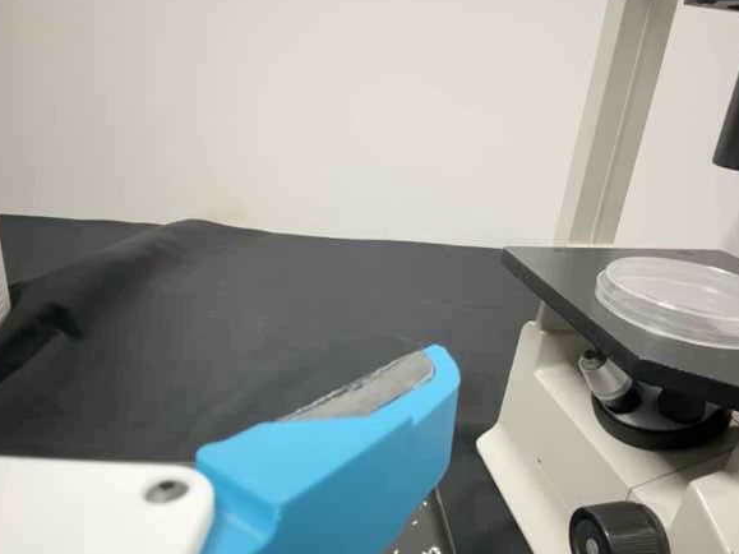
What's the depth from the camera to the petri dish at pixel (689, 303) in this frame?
286 mm.
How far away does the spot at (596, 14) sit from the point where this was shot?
866 mm.
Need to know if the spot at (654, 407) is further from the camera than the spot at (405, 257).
No.
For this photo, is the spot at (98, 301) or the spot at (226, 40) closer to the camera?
The spot at (98, 301).
